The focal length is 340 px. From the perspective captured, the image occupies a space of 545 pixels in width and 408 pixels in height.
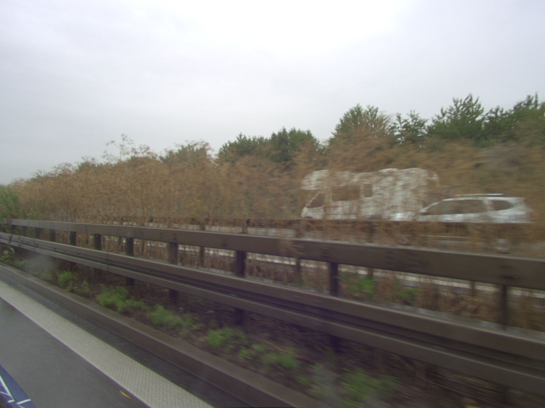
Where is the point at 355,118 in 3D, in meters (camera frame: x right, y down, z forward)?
(0.84, -0.83, 3.43)

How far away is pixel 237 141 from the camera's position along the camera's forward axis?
44.9 metres

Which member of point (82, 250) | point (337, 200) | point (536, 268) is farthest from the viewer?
point (82, 250)

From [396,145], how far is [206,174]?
3.63 metres

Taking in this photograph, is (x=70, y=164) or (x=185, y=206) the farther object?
(x=70, y=164)

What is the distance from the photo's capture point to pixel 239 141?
44973mm

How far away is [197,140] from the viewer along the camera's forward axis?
562cm

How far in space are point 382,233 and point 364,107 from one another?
1264 mm

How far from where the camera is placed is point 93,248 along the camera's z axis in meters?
10.2

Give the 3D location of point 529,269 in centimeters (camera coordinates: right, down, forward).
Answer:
(159, 39, 213)

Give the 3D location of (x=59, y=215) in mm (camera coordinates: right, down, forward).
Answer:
(-6955, 344, 10925)

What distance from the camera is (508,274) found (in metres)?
2.17

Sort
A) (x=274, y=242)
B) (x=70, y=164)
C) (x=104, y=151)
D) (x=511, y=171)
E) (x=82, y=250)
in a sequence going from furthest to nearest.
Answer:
(x=82, y=250) → (x=70, y=164) → (x=104, y=151) → (x=274, y=242) → (x=511, y=171)

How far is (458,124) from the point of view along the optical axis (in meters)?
29.6

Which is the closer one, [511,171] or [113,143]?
[511,171]

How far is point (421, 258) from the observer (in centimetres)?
250

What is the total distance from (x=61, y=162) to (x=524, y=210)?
34.1ft

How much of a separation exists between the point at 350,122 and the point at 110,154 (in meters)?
6.79

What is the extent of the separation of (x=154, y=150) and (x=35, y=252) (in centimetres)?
697

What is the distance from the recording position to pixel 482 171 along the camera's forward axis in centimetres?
352

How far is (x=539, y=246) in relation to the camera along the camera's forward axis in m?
2.72

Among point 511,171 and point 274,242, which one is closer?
point 511,171

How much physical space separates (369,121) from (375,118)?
0.29 m
